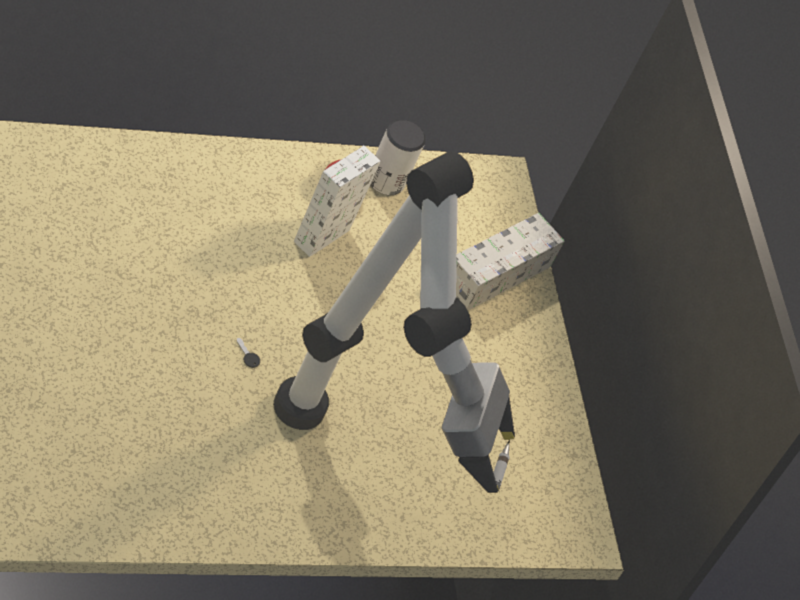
> Depth reading at the can located at (x=397, y=156)? Answer in a sentence.
It's 4.08 m away.
> Pixel (x=421, y=111) and the marker located at (x=501, y=464): which of them is farther from the lens? Answer in a sentence.
Pixel (x=421, y=111) sits farther back.
> For this image, determine the depth of the box located at (x=336, y=200). Tell me briefly.
3.93 m or so.
> Depth to the key located at (x=249, y=356), please. Tell me briefly.
Depth: 3.88 m.
> What's the camera depth reading for pixel (x=313, y=368)? Answer in a sentence.
Pixel (x=313, y=368) sits about 3.73 m away.
